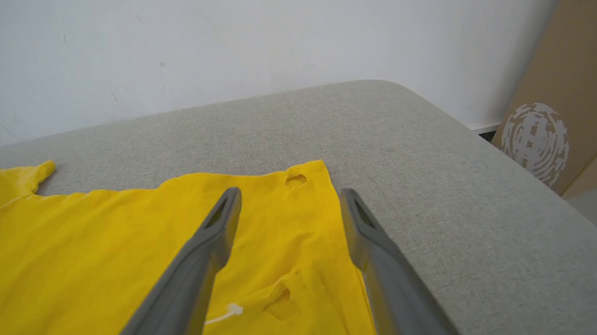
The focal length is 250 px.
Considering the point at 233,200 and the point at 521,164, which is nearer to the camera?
the point at 233,200

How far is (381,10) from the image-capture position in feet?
1.708

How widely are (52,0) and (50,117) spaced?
248 millimetres

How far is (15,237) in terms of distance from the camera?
0.202m

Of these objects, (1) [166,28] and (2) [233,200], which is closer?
(2) [233,200]

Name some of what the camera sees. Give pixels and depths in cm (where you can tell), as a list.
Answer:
- sleeve (5, 182)
- brown board (565, 84): 55.3 cm
- grey table (424, 184): 24.1 cm
- white wall (222, 43): 49.9 cm
- white thread (235, 310)
- yellow shirt (96, 245): 19.7 cm

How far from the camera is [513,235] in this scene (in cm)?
20.1

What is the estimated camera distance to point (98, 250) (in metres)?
0.194

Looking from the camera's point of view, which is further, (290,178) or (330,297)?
(290,178)

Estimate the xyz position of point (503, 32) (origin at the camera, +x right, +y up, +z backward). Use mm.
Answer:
(515, 340, -609)

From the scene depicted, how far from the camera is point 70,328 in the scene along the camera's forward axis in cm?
15.7

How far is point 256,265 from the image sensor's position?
0.183 meters

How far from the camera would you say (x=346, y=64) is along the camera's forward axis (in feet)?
1.911

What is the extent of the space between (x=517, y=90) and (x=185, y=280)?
0.903m

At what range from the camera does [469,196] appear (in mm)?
230

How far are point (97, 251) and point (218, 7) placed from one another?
45.7 centimetres

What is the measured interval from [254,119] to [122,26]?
13.56 inches

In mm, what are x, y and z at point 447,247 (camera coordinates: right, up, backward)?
(115, -62, -194)
